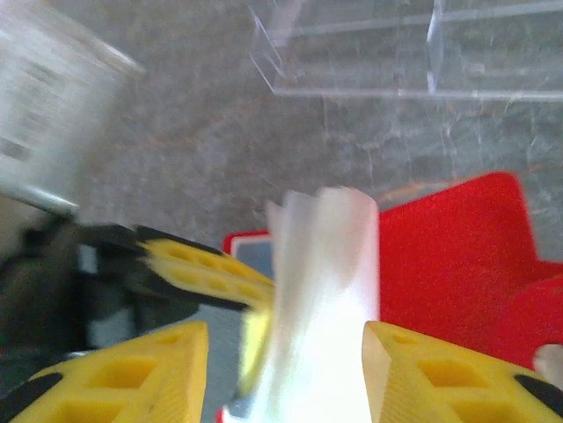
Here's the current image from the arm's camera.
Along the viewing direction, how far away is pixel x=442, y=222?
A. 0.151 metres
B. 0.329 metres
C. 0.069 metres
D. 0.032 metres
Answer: A
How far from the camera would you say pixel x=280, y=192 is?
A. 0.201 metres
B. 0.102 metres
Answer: A
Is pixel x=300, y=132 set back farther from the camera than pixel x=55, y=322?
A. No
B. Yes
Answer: B
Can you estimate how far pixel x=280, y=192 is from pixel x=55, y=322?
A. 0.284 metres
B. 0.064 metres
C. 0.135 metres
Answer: C
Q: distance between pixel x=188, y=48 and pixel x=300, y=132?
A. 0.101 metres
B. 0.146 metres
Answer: B
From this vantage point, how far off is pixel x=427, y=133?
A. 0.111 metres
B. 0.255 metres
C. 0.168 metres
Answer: C
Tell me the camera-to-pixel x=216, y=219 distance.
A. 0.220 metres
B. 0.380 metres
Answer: A
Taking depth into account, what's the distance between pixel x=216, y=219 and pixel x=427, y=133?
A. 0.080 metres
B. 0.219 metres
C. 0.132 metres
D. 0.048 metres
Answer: C
